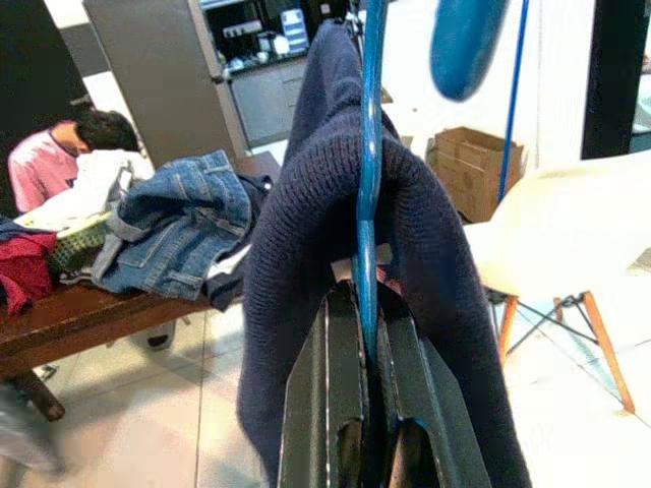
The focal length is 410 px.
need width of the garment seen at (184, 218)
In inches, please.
Somewhere near 7.3 inches.
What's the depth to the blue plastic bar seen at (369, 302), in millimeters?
It's roughly 84 millimeters from the lens.
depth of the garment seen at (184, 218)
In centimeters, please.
Somewhere near 72.2 centimeters.
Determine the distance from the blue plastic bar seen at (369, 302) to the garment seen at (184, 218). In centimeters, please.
It's about 69.0 centimeters.
